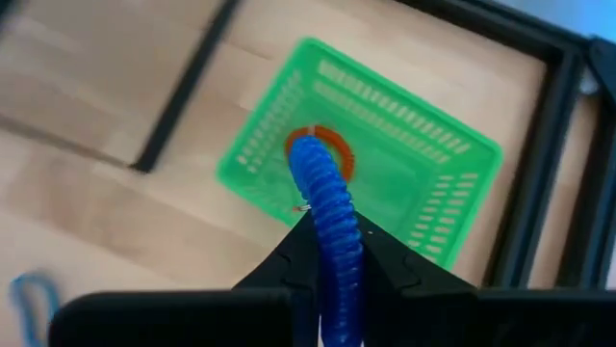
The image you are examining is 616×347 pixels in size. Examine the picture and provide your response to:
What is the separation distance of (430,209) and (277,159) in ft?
0.41

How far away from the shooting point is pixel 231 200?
0.24 meters

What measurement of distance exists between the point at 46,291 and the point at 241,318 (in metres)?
0.27

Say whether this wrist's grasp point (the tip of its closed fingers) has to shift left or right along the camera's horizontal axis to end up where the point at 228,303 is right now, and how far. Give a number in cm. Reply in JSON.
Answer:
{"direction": "left", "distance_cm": 1.9}

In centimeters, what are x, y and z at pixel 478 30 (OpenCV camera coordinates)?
(15.3, -12.6, 27.6)

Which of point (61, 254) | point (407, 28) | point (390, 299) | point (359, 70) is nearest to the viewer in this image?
point (390, 299)

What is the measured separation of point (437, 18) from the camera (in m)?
0.28

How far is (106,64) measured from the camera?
255 millimetres

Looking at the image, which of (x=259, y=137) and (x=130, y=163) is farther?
(x=130, y=163)

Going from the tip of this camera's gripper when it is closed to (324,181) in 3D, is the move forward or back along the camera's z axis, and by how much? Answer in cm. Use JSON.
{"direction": "back", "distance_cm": 3.0}

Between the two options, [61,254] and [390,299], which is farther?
[61,254]

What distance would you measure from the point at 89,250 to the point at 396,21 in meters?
0.31

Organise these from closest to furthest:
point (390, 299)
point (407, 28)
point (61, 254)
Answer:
point (390, 299) → point (61, 254) → point (407, 28)

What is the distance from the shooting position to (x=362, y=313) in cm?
7.9

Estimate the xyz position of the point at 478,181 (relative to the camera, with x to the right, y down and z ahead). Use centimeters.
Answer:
(11.2, 0.6, 20.3)

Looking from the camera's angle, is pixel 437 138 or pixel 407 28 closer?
pixel 437 138

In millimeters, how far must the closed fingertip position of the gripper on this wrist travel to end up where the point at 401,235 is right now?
153

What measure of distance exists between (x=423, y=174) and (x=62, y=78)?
0.993 ft

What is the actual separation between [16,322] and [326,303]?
26.4 cm

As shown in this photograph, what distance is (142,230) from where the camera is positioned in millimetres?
236

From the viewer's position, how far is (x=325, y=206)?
0.08 meters

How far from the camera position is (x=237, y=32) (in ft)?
0.88

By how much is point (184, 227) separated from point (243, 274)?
57 mm

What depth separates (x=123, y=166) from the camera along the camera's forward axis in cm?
24.3

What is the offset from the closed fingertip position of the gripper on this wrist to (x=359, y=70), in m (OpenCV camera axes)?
(0.024, -0.085, 0.097)

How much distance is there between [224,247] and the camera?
0.779ft

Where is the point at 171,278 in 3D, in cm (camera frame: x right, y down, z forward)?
(-10.0, 7.8, 23.1)
